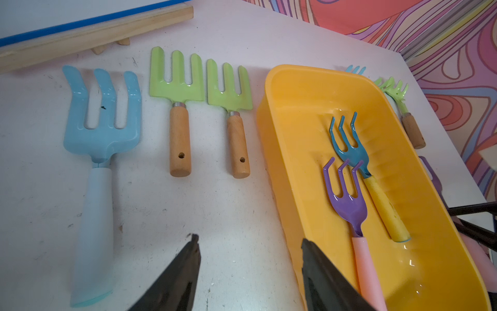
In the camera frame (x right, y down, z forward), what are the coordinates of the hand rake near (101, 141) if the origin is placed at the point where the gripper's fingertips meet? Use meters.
(-0.154, -0.062, 0.085)

